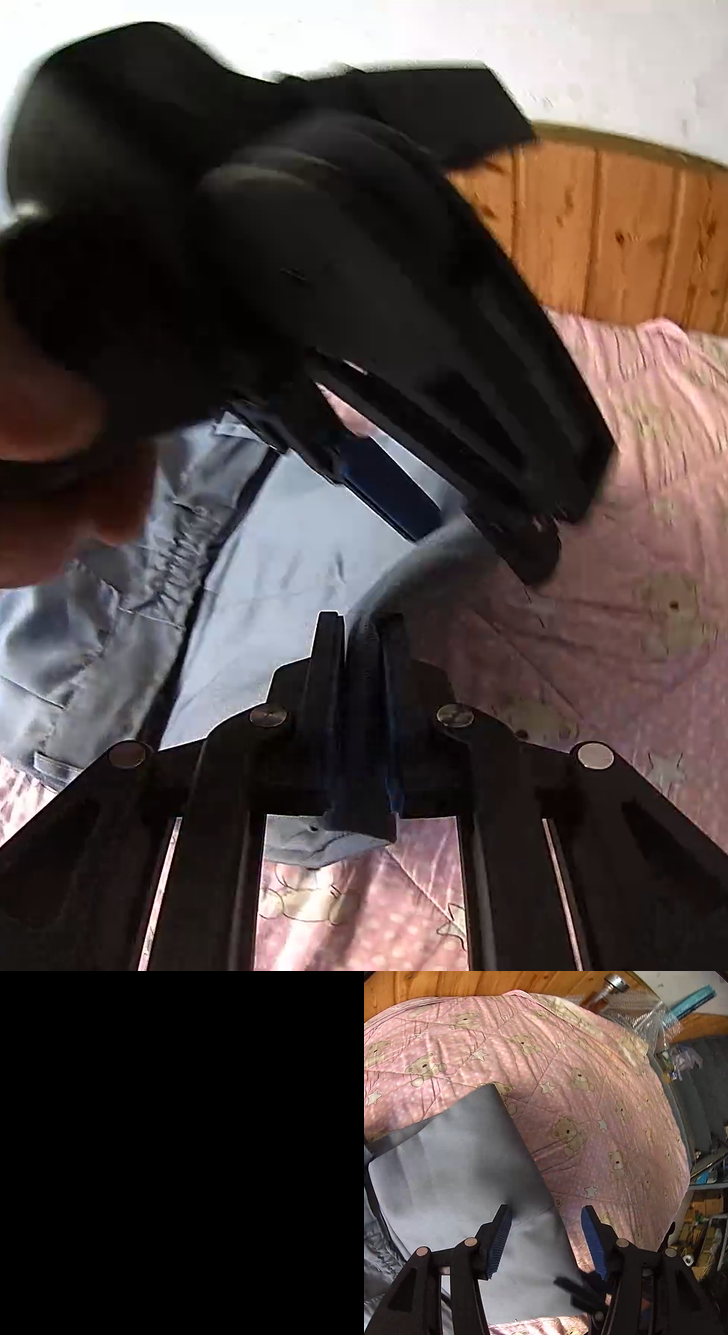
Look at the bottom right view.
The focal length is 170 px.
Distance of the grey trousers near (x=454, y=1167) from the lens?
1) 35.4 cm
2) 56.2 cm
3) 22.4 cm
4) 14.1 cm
4
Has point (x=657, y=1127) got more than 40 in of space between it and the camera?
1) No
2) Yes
1
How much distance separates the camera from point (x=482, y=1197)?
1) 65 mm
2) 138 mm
2
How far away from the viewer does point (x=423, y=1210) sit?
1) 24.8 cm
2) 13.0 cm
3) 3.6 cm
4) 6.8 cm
2
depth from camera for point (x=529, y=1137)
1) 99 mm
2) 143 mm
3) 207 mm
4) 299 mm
3
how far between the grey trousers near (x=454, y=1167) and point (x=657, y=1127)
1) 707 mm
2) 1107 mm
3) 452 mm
3
